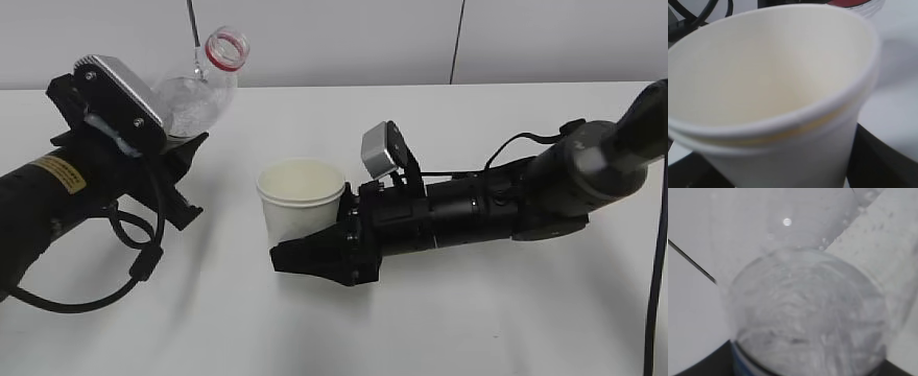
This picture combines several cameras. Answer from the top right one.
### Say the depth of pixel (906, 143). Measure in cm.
Depth: 17.0 centimeters.

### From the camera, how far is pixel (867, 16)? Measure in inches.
Depth: 16.1 inches.

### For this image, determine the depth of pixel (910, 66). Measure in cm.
Somewhere near 24.6 centimeters.

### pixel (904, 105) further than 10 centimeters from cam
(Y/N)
Y

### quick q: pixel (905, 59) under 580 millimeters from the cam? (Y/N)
Y

